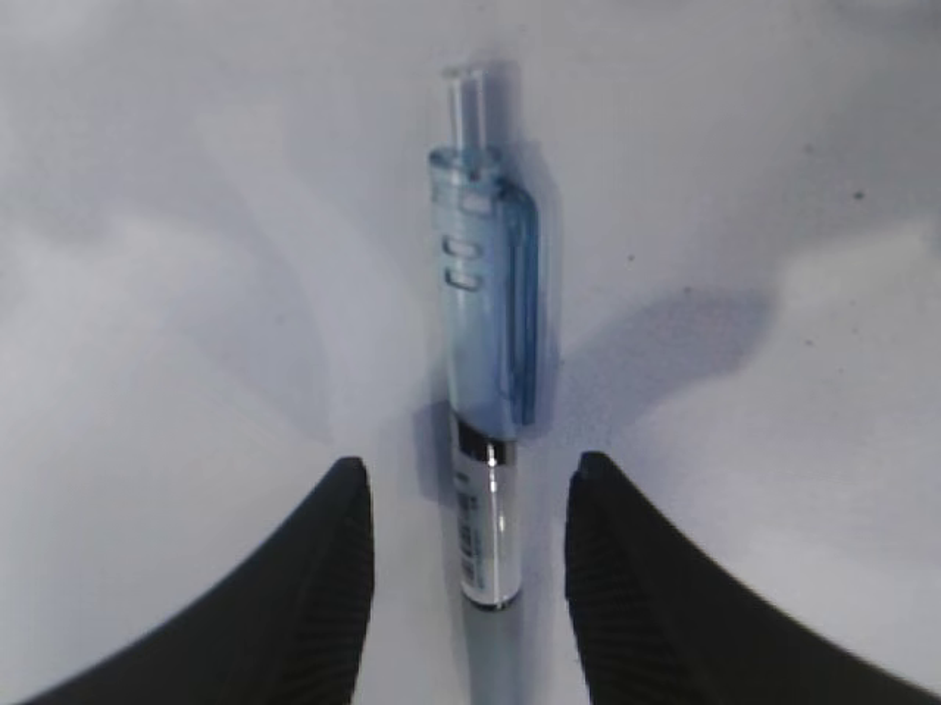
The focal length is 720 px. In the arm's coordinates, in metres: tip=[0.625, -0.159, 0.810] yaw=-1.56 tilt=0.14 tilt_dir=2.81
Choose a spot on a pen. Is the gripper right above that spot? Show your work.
Pen: pixel (485, 219)
Spot straight below the gripper: (466, 470)
Gap right in the picture ~ 0.002 m
Gap up in the picture ~ 0.043 m
Picture right, in the arm's axes = (cos(yaw), sin(yaw)) = (cos(-1.56), sin(-1.56)) = (0.011, -1.000)
Picture up, in the arm's axes = (-sin(yaw), cos(yaw)) = (1.000, 0.011)
Move = gap right * picture right + gap up * picture up = 0.002 * (0.011, -1.000) + 0.043 * (1.000, 0.011) = (0.043, -0.002) m
Goal = tip + move = (0.625, -0.159) + (0.043, -0.002) = (0.668, -0.161) m
Distance to move = sqrt(0.043**2 + (-0.002)**2) = 0.043 m
Lined up (within 0.02 m)? 0.043 >= 0.02, so no
